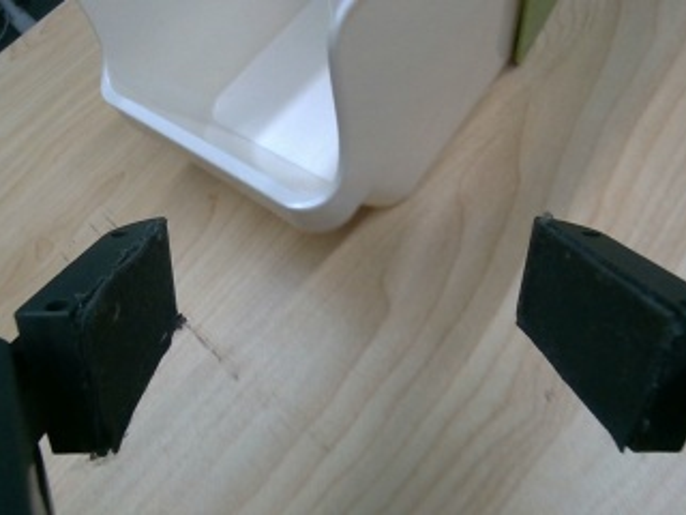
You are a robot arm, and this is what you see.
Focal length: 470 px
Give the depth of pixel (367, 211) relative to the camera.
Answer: 219mm from the camera.
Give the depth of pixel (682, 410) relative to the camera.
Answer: 75mm from the camera.
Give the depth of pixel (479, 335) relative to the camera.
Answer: 186mm from the camera.
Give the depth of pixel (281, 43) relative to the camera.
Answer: 280mm from the camera.
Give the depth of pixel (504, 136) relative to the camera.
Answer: 223mm from the camera.
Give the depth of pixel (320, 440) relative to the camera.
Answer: 179mm from the camera.
